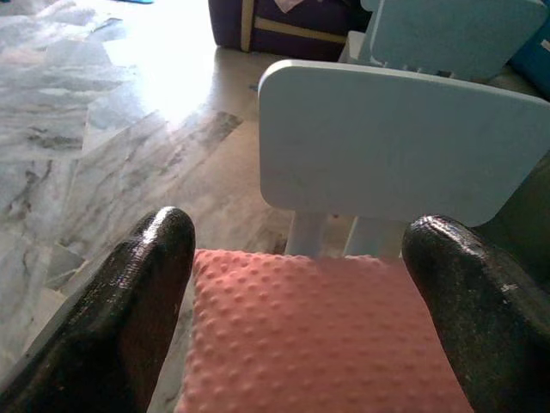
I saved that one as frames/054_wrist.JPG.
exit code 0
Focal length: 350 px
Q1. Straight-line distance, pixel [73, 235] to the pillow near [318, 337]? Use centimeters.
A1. Roughly 82.8 cm

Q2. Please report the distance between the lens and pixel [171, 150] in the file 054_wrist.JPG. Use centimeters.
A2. Roughly 120.6 cm

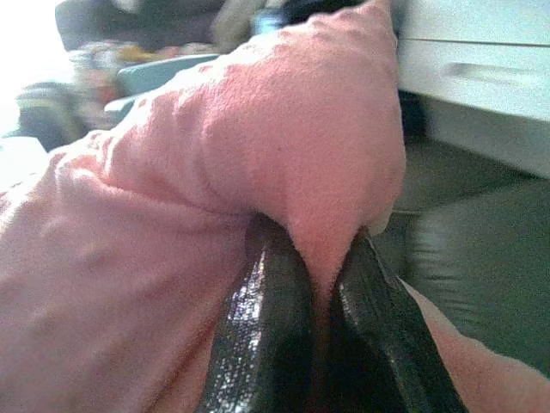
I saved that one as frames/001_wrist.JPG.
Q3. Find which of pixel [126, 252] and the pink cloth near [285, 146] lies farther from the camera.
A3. Pixel [126, 252]

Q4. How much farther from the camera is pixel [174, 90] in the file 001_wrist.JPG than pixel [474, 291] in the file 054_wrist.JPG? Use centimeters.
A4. 3.6 cm

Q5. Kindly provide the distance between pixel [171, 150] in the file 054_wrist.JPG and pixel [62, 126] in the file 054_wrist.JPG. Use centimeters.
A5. Roughly 38.5 cm

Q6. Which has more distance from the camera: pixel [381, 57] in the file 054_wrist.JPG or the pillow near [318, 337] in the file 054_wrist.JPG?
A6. Pixel [381, 57] in the file 054_wrist.JPG

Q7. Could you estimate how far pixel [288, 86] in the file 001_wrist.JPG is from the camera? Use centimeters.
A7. Roughly 8.2 cm

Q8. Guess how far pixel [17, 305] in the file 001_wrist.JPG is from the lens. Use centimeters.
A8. Roughly 9.5 cm

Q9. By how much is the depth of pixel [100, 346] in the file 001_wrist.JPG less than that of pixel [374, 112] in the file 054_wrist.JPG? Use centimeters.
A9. 31.4 cm

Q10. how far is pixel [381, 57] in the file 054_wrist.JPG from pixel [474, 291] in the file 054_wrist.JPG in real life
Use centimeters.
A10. Roughly 92.3 cm

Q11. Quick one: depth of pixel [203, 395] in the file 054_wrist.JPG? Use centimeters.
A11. Roughly 35.0 cm

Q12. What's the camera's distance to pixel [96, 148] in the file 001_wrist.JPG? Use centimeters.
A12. Roughly 13.4 cm

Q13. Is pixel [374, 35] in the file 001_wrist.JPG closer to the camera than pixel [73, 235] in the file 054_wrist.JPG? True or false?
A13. True

